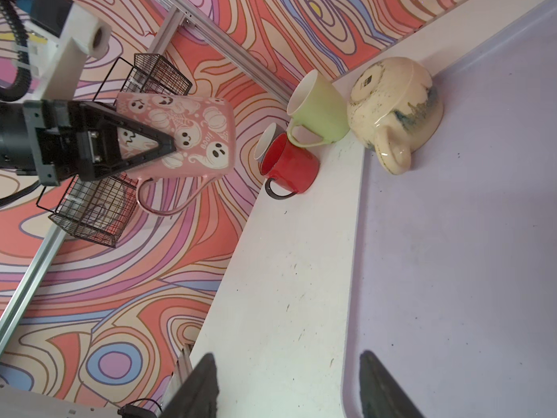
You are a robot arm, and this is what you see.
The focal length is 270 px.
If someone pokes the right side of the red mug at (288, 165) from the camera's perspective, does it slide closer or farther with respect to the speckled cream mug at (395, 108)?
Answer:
farther
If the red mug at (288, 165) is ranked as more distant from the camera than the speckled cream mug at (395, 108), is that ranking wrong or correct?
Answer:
correct
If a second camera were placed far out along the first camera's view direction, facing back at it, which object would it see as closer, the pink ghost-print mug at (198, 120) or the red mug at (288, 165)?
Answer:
the red mug
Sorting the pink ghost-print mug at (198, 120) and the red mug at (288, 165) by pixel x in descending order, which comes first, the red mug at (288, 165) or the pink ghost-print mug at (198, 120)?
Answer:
the red mug
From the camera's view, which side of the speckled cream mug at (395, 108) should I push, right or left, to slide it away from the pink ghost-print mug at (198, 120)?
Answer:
left
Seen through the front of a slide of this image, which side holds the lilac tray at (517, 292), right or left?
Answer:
right
